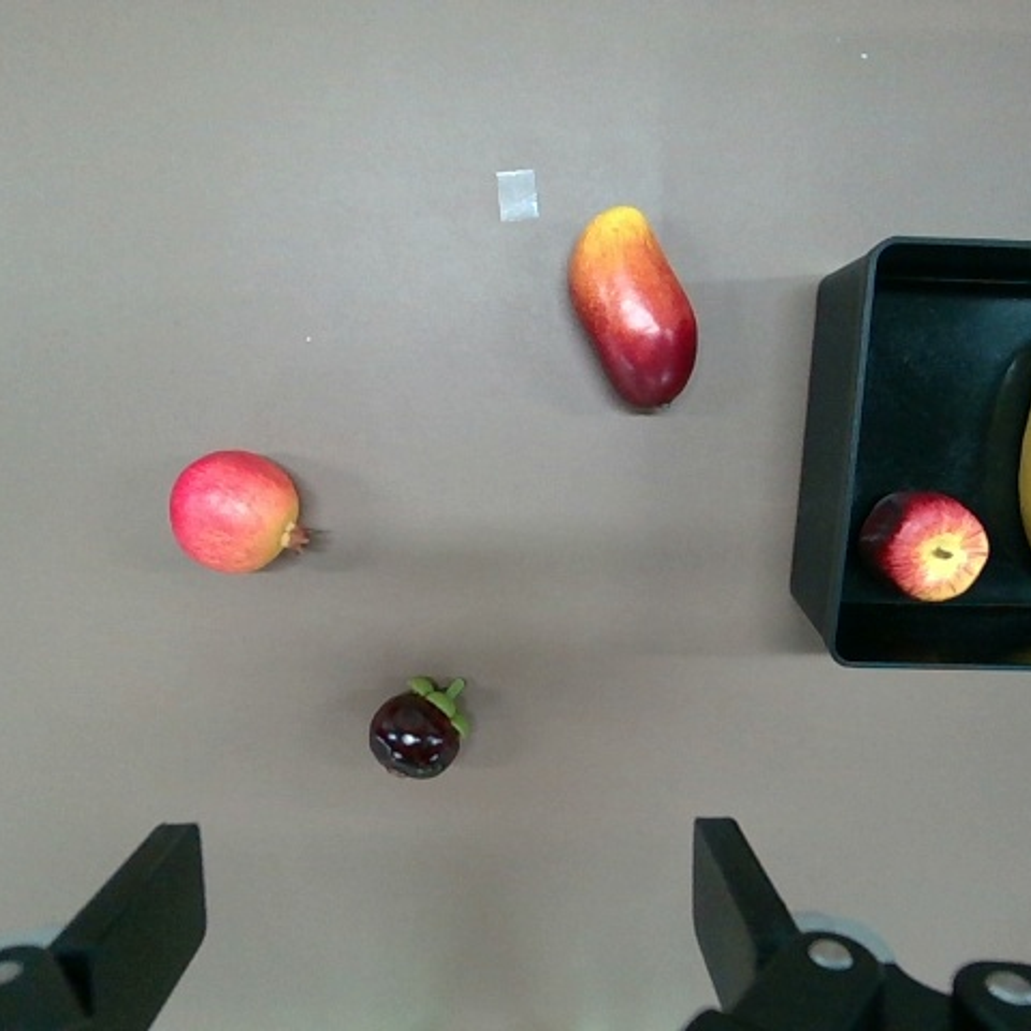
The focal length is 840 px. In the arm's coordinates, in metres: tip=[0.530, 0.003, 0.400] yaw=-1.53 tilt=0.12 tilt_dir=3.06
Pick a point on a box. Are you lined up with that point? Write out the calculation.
Box: pixel (828, 452)
Where the gripper would land: (497, 493)
Offset right in the image ≈ 0.201 m
Offset up in the image ≈ 0.031 m
Image right, in the arm's axes = (cos(yaw), sin(yaw)) = (cos(-1.53), sin(-1.53)) = (0.041, -0.999)
Image up, in the arm's axes = (-sin(yaw), cos(yaw)) = (0.999, 0.041)
Move = offset right · image right + offset up · image up = 0.201 · (0.041, -0.999) + 0.031 · (0.999, 0.041) = (0.039, -0.200) m
New position = tip + move = (0.530, 0.003) + (0.039, -0.200) = (0.569, -0.197) m
Length of the move = √(0.039² + (-0.200)²) = 0.204 m
Lined up (within 0.02 m)? 0.204 ≥ 0.02, so no
